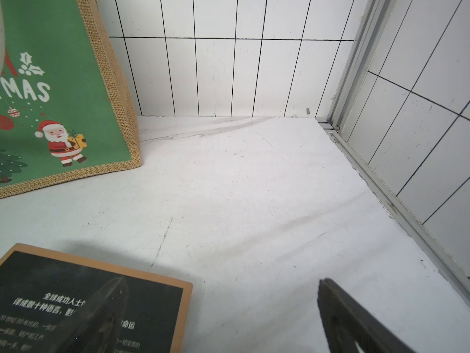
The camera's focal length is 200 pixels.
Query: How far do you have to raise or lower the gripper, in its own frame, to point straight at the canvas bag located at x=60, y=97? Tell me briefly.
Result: Move the gripper 2.5 inches up.
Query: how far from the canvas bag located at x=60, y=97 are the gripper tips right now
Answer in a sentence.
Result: Distance from the claw tips to the canvas bag located at x=60, y=97 is estimated at 10.5 inches.
